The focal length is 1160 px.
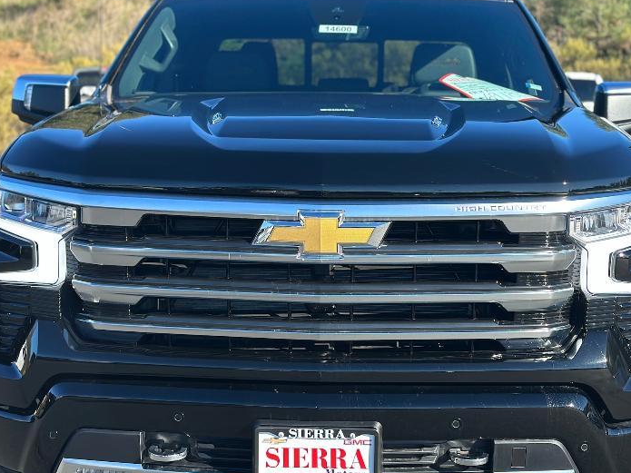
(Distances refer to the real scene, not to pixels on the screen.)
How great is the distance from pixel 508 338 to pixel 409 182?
1.63 ft

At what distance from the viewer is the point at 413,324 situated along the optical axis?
3102mm

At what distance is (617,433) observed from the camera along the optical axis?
3169 millimetres

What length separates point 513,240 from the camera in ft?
10.3

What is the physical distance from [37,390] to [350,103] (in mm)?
1475

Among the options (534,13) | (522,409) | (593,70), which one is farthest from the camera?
(534,13)

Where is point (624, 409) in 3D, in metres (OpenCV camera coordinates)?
(0.85, 0.48, 3.17)

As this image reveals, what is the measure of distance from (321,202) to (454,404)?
2.08 feet

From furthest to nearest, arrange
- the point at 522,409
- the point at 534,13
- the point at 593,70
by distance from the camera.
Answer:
the point at 534,13 → the point at 593,70 → the point at 522,409

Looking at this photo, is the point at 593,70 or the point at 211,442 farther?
the point at 593,70

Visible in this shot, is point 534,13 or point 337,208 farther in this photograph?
point 534,13

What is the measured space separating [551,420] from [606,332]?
0.95 ft

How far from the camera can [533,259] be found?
3.09m

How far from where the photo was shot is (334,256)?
306 cm

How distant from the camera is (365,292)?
309 centimetres

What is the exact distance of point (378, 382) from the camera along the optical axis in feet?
10.1

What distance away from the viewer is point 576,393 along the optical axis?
3.11 m

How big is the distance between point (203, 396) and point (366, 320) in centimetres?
48

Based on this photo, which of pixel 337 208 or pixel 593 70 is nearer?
pixel 337 208

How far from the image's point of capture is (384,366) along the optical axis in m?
3.08

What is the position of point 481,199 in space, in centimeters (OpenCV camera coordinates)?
(44, -10, 307)

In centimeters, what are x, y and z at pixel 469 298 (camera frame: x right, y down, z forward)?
(41, 16, 308)

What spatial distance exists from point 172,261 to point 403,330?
65 cm
